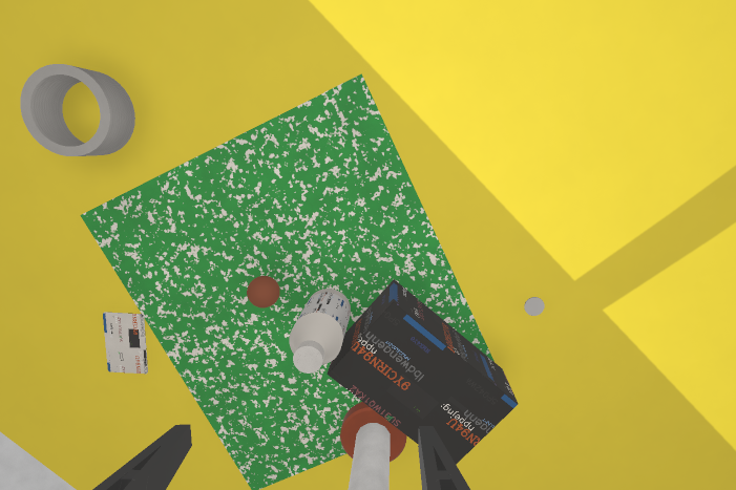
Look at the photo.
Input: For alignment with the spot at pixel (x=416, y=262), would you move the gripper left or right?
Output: right
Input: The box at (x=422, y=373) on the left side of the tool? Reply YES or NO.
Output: NO
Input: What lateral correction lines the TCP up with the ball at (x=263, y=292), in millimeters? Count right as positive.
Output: -125
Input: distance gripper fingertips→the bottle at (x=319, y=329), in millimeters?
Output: 347
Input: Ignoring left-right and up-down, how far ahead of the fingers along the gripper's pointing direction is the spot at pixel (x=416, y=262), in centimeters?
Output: 43.6
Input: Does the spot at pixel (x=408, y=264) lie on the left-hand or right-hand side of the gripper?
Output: right
